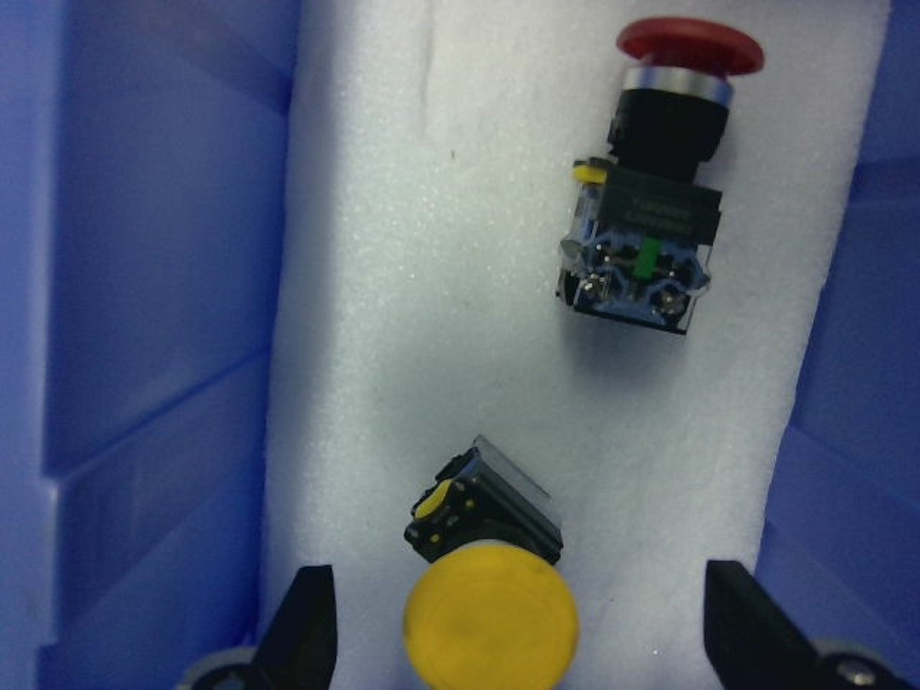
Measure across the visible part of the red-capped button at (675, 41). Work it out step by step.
Actual size ≈ 3.7 cm
Opposite edges: (621, 32), (764, 57)
Size in pixels = √((764 − 621)² + (57 − 32)²) = 145 px
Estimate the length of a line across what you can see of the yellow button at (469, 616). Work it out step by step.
Actual size ≈ 3.8 cm
Opposite edges: (404, 616), (577, 616)
Size in pixels = 577 − 404 = 173 px
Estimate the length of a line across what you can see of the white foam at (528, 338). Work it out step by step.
Actual size ≈ 16.6 cm
Opposite edges: (280, 319), (800, 359)
Size in pixels = √((800 − 280)² + (359 − 319)²) = 522 px
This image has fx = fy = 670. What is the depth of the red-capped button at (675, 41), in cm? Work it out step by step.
Depth = focal length × actual size / size in pixels = 670 × 3.7 / 145 = 17.1 cm
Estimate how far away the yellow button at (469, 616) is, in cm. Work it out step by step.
Depth = focal length × actual size / size in pixels = 670 × 3.8 / 173 = 14.7 cm
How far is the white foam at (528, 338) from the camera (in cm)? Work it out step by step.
Depth = focal length × actual size / size in pixels = 670 × 16.6 / 522 = 21.3 cm
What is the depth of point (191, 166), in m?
0.147
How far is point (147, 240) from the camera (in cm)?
13.3
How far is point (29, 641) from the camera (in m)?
0.114
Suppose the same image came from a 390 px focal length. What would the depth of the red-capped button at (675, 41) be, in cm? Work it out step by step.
Depth = focal length × actual size / size in pixels = 390 × 3.7 / 145 = 10.0 cm
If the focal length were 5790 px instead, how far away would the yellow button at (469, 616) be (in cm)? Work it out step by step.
Depth = focal length × actual size / size in pixels = 5790 × 3.8 / 173 = 127.2 cm
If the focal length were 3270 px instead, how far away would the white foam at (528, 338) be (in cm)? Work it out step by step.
Depth = focal length × actual size / size in pixels = 3270 × 16.6 / 522 = 104.0 cm
